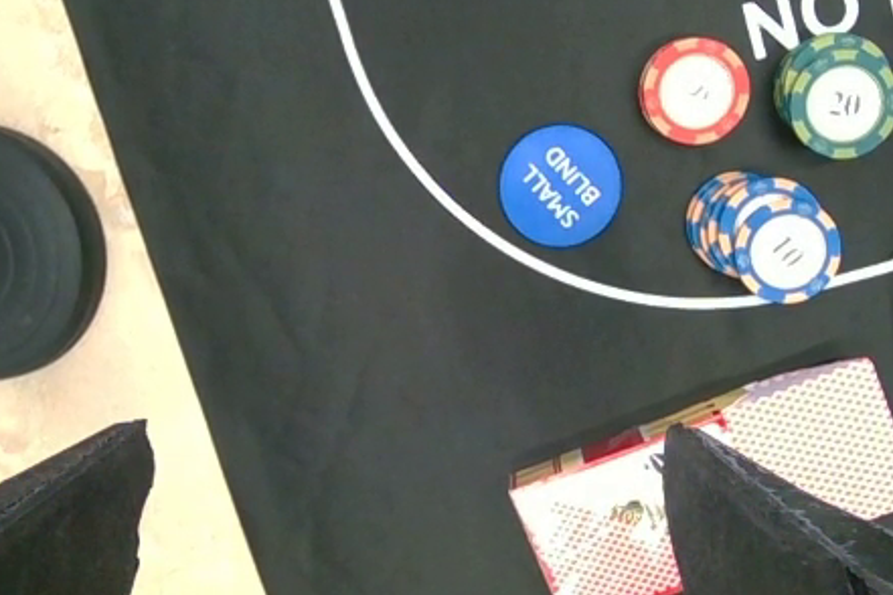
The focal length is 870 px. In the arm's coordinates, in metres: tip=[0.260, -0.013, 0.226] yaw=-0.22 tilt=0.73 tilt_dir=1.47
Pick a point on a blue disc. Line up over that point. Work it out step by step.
Blue disc: at (561, 181)
Spot straight below the gripper: (483, 298)
Error right in the image ≈ 0.031 m
Error up in the image ≈ 0.048 m
Image right, in the arm's axes = (cos(yaw), sin(yaw)) = (cos(-0.22), sin(-0.22)) = (0.976, -0.218)
Image up, in the arm's axes = (-sin(yaw), cos(yaw)) = (0.218, 0.976)
Move = error right · image right + error up · image up = 0.031 · (0.976, -0.218) + 0.048 · (0.218, 0.976) = (0.041, 0.040) m
Target = tip + move = (0.260, -0.013) + (0.041, 0.040) = (0.301, 0.027) m
Distance to move = √(0.041² + 0.040²) = 0.057 m
Lined up before moving (within 0.02 m)? 0.057 ≥ 0.02, so no
